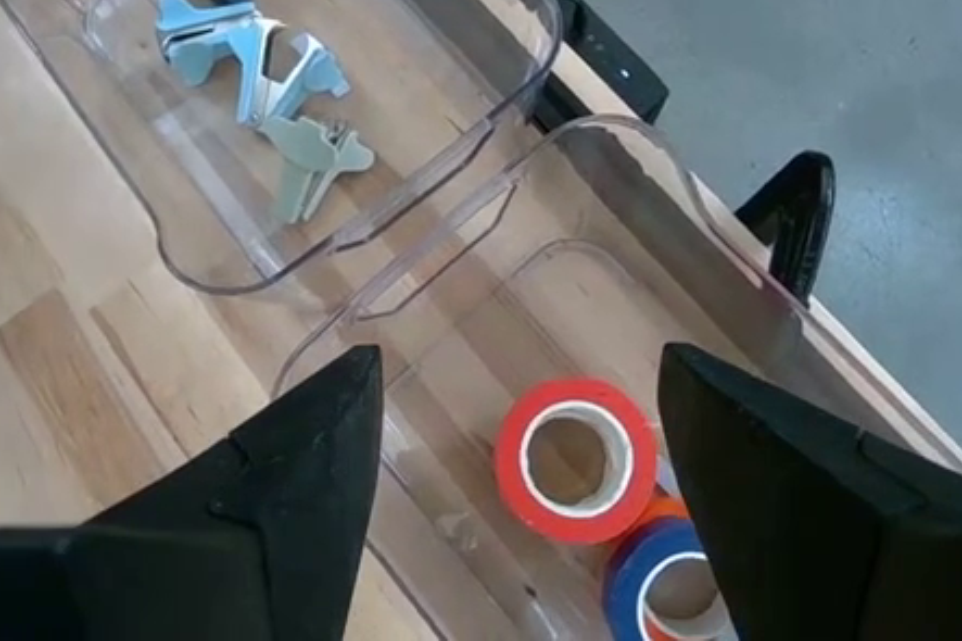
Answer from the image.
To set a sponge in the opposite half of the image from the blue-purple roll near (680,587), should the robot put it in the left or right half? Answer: left
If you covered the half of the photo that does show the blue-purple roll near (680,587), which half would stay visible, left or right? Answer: left
